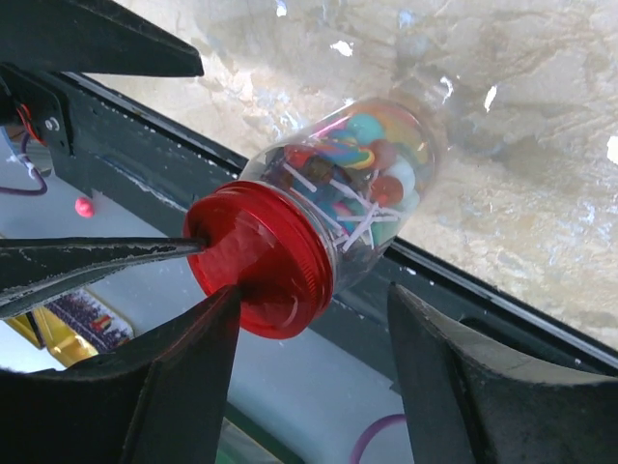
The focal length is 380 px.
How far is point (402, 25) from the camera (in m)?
0.20
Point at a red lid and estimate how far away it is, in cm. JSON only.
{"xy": [265, 248], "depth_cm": 12.8}
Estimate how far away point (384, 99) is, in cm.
21.9
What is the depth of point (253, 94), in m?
0.26
